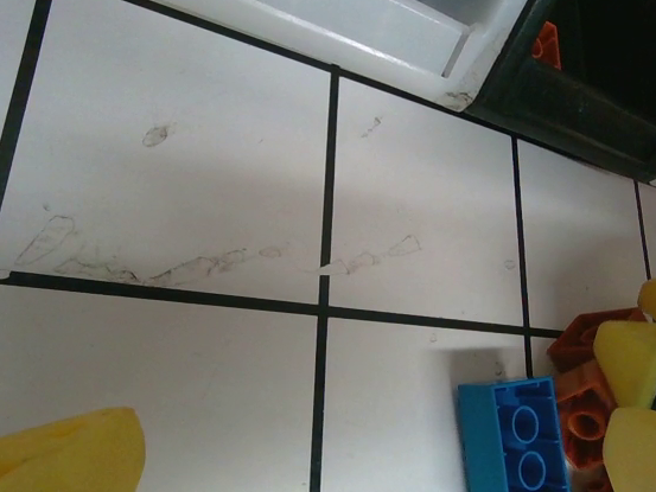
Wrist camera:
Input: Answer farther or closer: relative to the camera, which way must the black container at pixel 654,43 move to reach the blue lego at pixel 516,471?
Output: Closer.
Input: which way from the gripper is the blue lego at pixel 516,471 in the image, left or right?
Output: Right.
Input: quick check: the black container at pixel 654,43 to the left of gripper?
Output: No.
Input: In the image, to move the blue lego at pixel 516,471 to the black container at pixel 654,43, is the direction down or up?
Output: Up.
